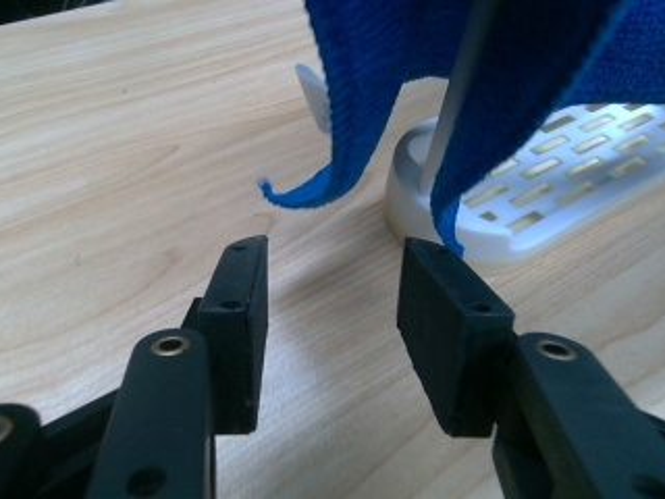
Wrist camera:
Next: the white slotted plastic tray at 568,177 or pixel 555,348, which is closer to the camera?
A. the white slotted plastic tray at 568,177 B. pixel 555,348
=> B
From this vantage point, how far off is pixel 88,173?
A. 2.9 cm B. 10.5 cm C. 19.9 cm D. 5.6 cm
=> C
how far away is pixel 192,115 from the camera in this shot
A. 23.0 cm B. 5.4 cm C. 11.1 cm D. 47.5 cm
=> A
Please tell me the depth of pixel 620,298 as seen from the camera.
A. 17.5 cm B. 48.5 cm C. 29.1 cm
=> A
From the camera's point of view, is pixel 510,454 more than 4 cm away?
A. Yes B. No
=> A
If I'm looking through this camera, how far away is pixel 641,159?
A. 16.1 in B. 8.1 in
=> B
